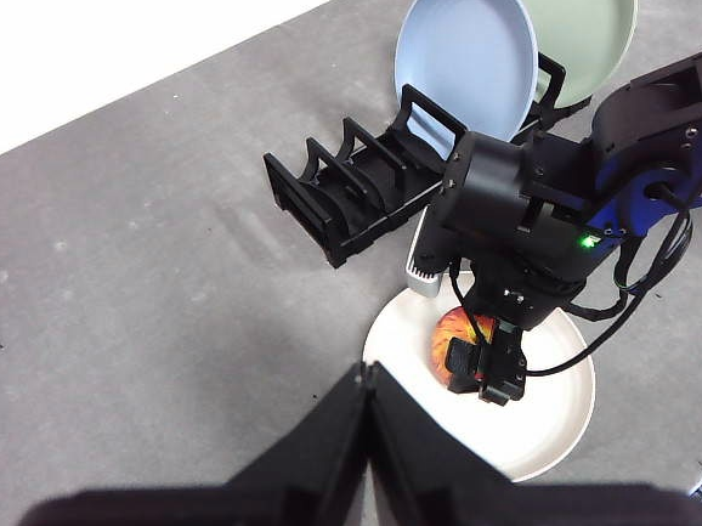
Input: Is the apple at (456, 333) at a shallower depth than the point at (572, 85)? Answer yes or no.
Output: yes
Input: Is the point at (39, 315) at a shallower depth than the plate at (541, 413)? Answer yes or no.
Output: no
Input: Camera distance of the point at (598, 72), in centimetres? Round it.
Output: about 62 cm
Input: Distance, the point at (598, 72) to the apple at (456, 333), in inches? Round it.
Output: about 14 in
